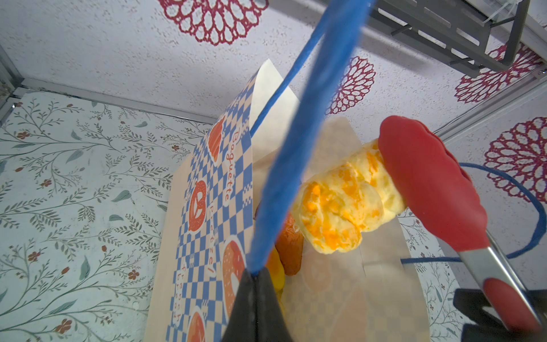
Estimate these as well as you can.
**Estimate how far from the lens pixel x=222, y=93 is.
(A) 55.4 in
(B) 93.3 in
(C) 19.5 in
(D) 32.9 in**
C

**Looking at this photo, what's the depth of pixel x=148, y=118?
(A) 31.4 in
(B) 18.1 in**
B

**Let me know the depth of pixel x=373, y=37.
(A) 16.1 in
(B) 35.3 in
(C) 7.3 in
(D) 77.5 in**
A

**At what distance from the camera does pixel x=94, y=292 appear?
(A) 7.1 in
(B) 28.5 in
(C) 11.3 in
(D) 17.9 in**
C

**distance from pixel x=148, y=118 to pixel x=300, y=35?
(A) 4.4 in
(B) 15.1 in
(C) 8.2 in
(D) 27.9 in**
B

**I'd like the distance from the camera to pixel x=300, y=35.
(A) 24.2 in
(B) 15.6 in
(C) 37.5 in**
B

